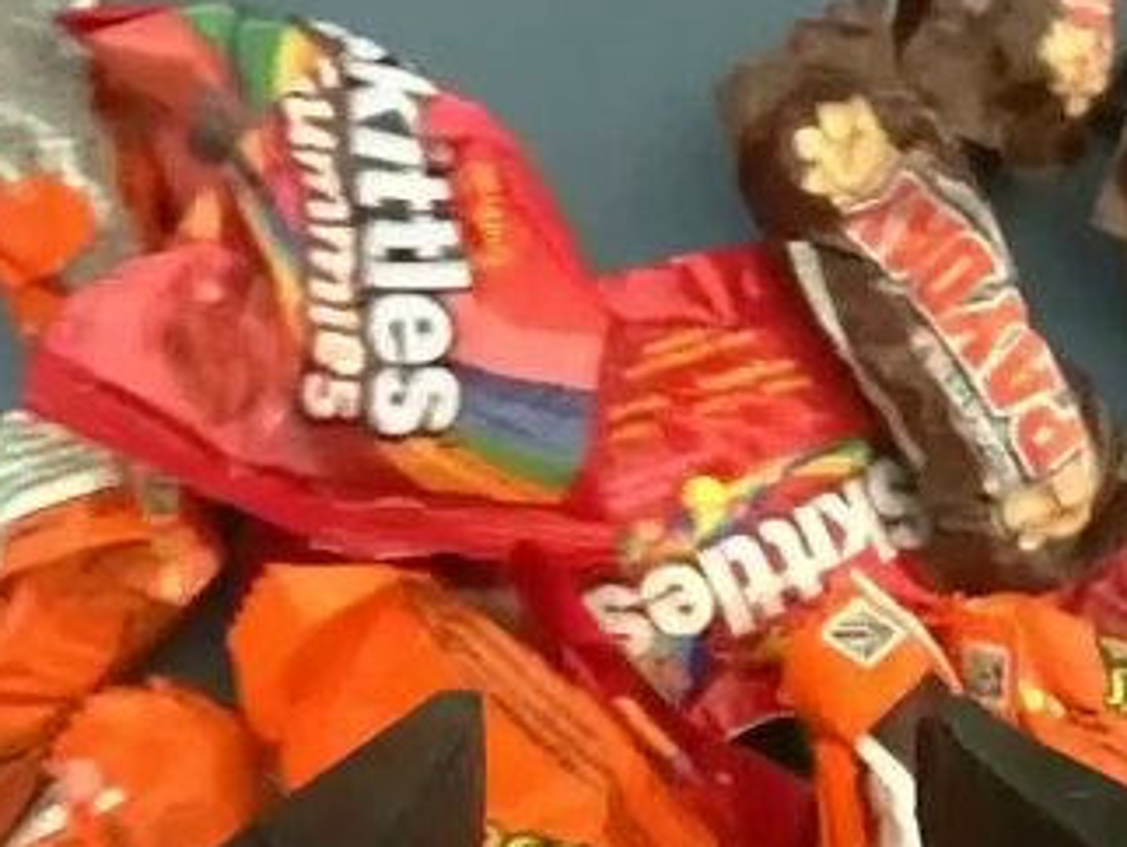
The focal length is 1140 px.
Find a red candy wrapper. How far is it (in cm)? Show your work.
Pixel: (337, 358)
Endpoints: (133, 260), (605, 319)
Apparent size = √((605 − 133)² + (319 − 260)²) = 476 px
Real size ≈ 5.8 cm
Distance = focal length × real size ÷ apparent size = 1140 × 5.8 ÷ 476 = 13.9 cm
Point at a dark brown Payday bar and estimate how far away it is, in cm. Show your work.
Pixel: (859, 187)
Endpoints: (789, 37), (1061, 574)
Apparent size = √((1061 − 789)² + (574 − 37)²) = 602 px
Real size ≈ 9.0 cm
Distance = focal length × real size ÷ apparent size = 1140 × 9.0 ÷ 602 = 17.0 cm
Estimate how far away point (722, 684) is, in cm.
15.9
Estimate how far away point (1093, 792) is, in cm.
8.3
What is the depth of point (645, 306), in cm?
17.1
